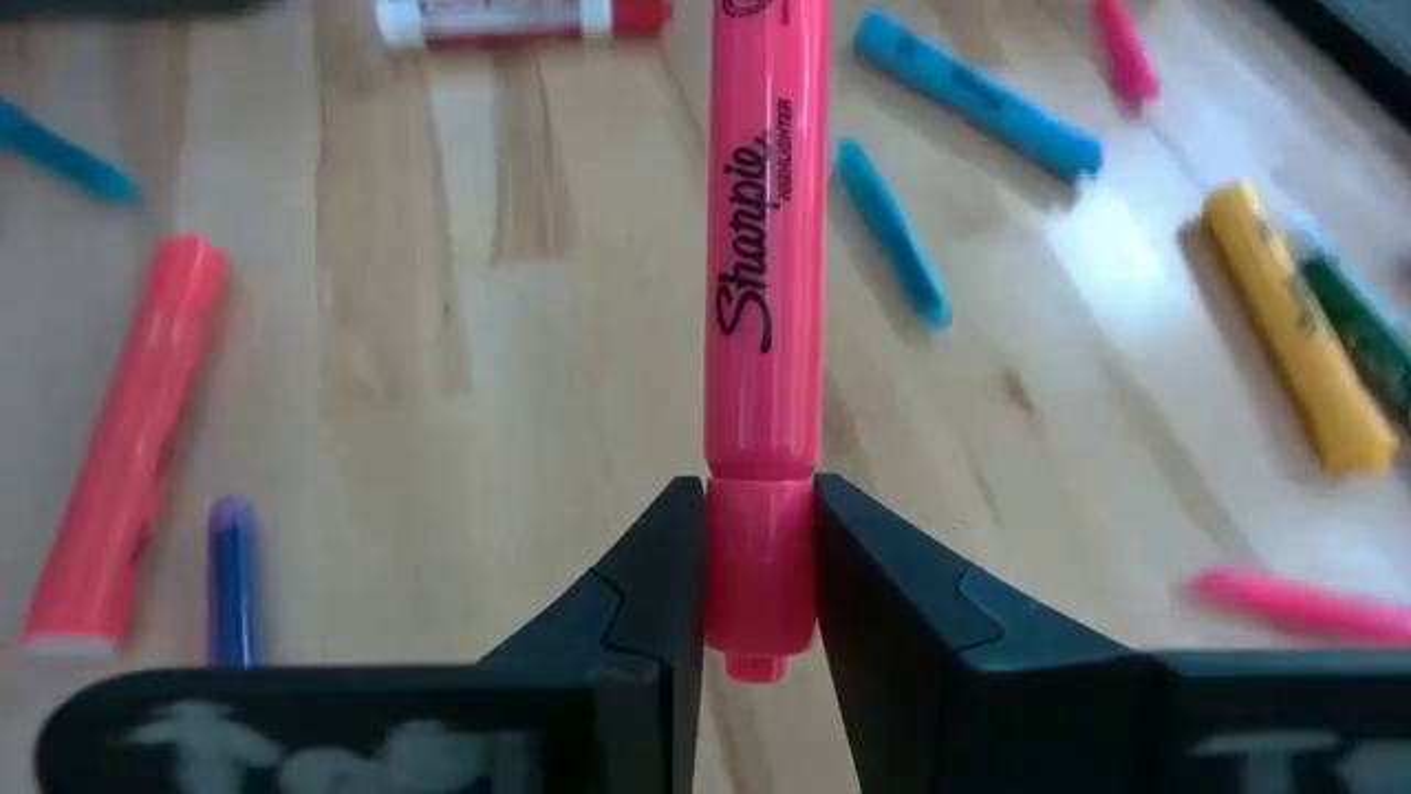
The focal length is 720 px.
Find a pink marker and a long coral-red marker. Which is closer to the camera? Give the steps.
Pink marker: at (772, 31), depth ≈ 10.5 cm
Long coral-red marker: at (80, 607), depth ≈ 16.3 cm
Compare the depths: 10.5 < 16.3
Answer: pink marker
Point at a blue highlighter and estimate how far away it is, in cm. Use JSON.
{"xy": [874, 199], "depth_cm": 26.9}
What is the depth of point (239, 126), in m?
0.263
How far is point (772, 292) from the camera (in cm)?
10.4
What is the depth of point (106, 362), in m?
0.208
